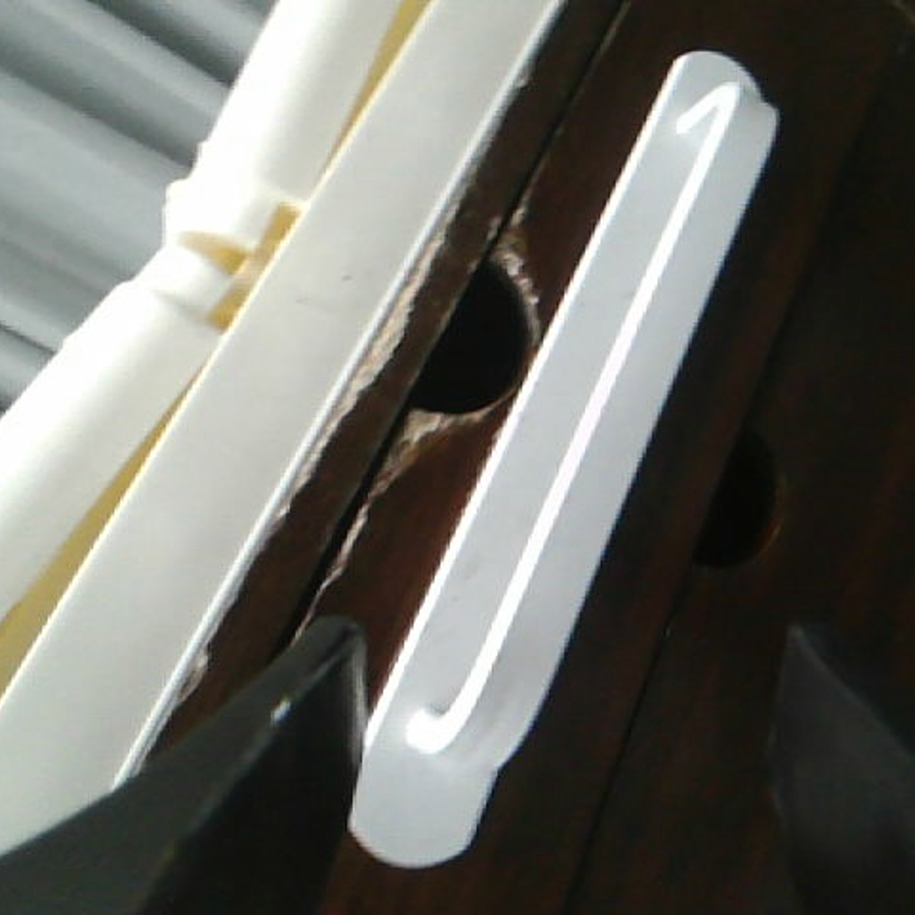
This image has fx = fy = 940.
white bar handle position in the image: [570, 437]
